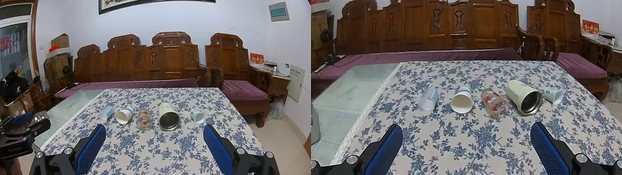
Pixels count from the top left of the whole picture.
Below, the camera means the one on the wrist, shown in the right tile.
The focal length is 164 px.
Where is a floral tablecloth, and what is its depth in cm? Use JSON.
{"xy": [467, 153], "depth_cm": 38.5}
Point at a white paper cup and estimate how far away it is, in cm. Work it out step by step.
Position in the image: (461, 100)
Opposite edges: (458, 89), (463, 113)
Span in pixels = √((463 − 458)² + (113 − 89)²) = 25 px
Actual span ≈ 8.1 cm
Depth = focal length × actual span / span in pixels = 164 × 8.1 / 25 = 53.1 cm
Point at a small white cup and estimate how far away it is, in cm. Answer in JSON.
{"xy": [554, 94], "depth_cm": 54.0}
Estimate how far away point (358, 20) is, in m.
1.487
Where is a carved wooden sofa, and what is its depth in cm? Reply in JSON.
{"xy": [451, 25], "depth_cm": 153.9}
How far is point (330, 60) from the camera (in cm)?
132.6
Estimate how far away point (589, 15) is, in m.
1.482
